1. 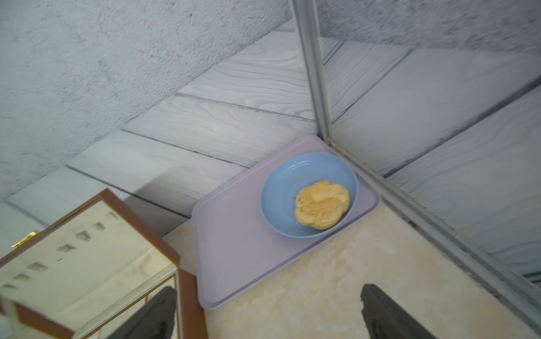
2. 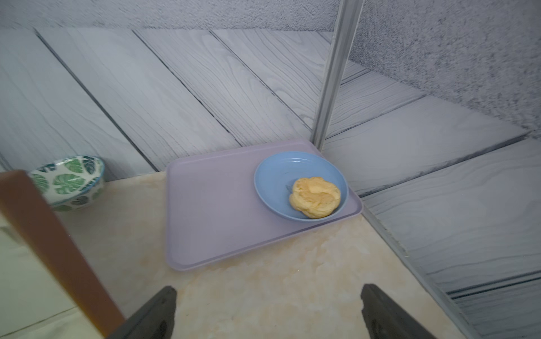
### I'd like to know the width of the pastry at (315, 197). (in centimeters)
8.5

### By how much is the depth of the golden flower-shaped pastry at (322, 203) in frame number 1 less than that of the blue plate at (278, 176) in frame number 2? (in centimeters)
8.8

